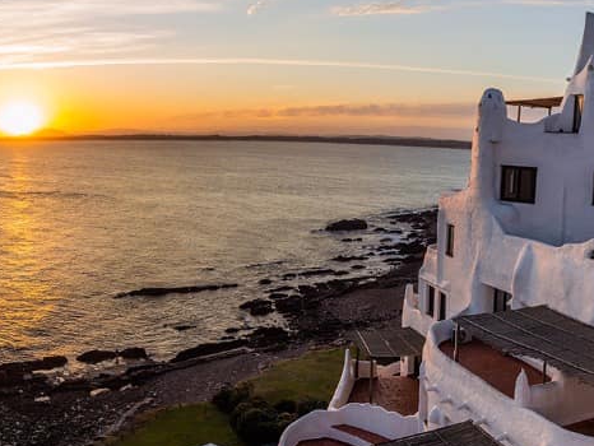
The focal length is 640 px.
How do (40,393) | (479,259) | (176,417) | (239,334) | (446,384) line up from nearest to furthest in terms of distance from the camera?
(446,384) < (479,259) < (176,417) < (40,393) < (239,334)

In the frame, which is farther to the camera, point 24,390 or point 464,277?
point 24,390

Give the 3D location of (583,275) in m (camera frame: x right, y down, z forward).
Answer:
(8.90, 1.65, 20.65)

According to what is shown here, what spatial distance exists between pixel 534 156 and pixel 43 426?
109 ft

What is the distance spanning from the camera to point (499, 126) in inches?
1063

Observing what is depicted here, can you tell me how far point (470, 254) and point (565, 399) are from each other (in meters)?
9.81

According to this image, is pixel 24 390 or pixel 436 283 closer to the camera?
pixel 436 283

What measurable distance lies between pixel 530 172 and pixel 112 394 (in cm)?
3286

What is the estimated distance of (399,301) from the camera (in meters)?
69.2

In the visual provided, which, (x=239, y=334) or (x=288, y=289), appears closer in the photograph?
(x=239, y=334)

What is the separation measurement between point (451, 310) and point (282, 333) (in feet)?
105

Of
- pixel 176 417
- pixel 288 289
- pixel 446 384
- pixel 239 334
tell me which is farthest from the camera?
pixel 288 289

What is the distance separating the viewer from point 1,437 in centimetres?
3898

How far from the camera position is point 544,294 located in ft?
73.6

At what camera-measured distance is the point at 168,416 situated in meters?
39.1

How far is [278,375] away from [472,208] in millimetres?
22277

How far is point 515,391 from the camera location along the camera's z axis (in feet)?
57.7

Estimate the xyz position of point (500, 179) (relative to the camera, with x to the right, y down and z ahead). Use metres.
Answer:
(8.43, -1.83, 27.29)

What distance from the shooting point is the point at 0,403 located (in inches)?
1726

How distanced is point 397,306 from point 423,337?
124 feet

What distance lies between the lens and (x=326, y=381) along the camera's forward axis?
42660mm

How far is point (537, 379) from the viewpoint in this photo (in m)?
20.7

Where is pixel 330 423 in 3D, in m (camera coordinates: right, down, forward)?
(1.15, 6.96, 22.42)
